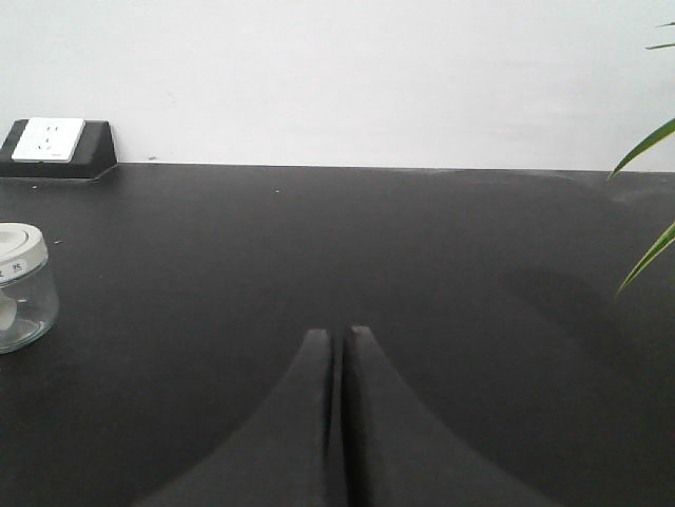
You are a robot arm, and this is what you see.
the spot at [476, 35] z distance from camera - 31.3 inches
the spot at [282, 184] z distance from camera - 30.9 inches
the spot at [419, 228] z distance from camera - 25.5 inches
